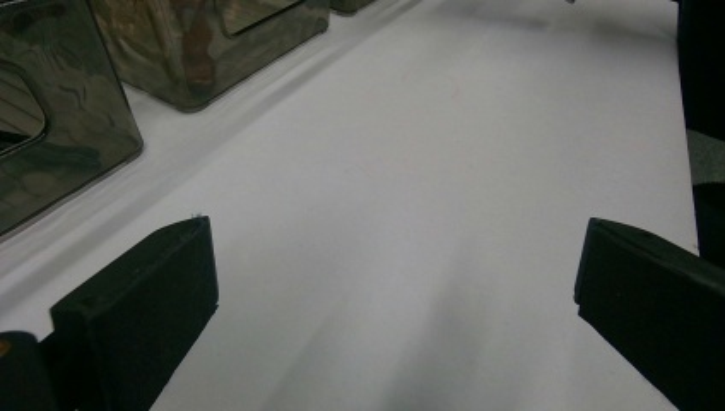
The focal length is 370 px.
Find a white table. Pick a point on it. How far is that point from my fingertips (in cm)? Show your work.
Where the fingertips would meet: pixel (396, 226), depth ≈ 11.2 cm
White table: pixel (445, 154), depth ≈ 20.8 cm
Ahead = object depth - fingertip depth = 20.8 - 11.2 = 9.6 cm
Right of the fingertips ≈ 3.7 cm
Down from the fingertips ≈ -3.5 cm
Total distance = √(ahead² + right² + down²) = √(9.6² + 3.7² + (-3.5)²) = 10.9 cm
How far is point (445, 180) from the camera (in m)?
0.194
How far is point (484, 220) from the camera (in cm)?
17.9
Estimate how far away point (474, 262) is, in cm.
16.2
